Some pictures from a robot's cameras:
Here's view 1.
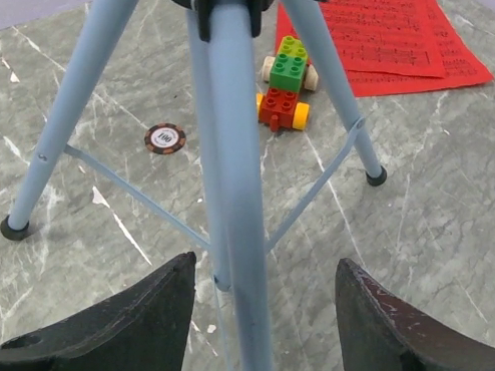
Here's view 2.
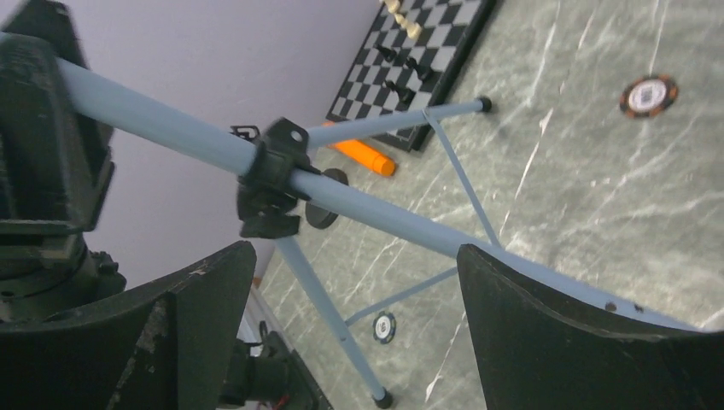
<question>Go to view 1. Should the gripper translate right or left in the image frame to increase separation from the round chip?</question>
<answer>Right.</answer>
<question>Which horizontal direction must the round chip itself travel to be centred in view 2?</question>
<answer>Left.</answer>
